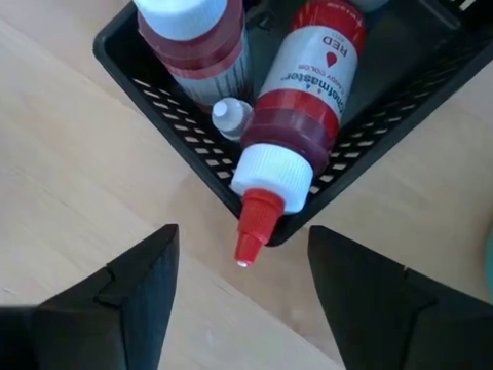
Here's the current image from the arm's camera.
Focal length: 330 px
Hey, can you tell whether the red squeeze bottle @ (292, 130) is left or right of the gripper in this picture?
Right
which direction does the black basket @ (433, 42) need to be dragged to reach the red squeeze bottle, right or left?
Left
Based on this camera view, which vertical direction (up or down) moves the gripper toward the red squeeze bottle?
Up
Relative to the photo, should the black basket @ (433, 42) be pushed down or up so it arrives at the red squeeze bottle?
Down
Is it true that advancing the gripper 5.6 centimetres would make its fingertips overshoot the red squeeze bottle?
Yes
